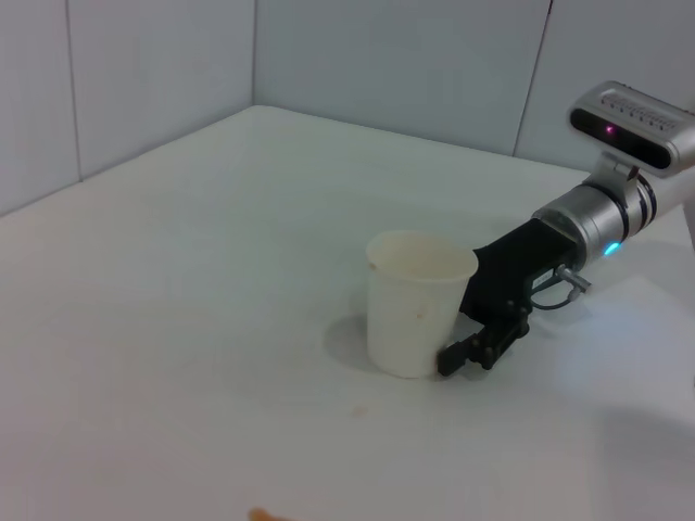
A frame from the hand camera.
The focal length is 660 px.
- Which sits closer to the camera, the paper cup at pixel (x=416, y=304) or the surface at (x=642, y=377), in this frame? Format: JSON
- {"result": "paper cup at pixel (x=416, y=304)"}
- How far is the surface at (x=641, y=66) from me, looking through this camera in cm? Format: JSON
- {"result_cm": 81.7}
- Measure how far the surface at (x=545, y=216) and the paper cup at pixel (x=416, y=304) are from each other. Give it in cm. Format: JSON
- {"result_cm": 17.1}
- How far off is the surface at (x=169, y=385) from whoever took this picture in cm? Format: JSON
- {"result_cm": 40.7}
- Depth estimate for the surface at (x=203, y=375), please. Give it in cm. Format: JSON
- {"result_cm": 41.9}
